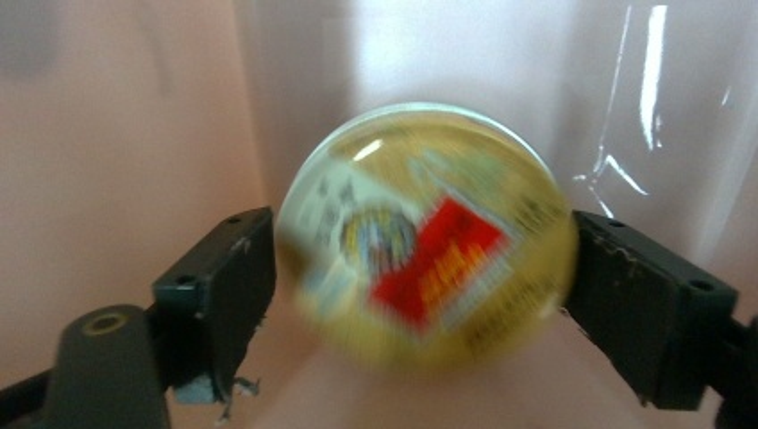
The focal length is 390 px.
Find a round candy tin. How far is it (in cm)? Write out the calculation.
Location: (428, 227)
Edge pixels: (292, 279), (558, 191)
Size in pixels = √((558 - 292)² + (279 - 191)²) = 280 px
Actual size ≈ 6.1 cm
Depth = focal length × actual size / size in pixels = 390 × 6.1 / 280 = 8.5 cm
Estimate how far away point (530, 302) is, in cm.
8.6
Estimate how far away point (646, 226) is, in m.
0.118
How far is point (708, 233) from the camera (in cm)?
11.7
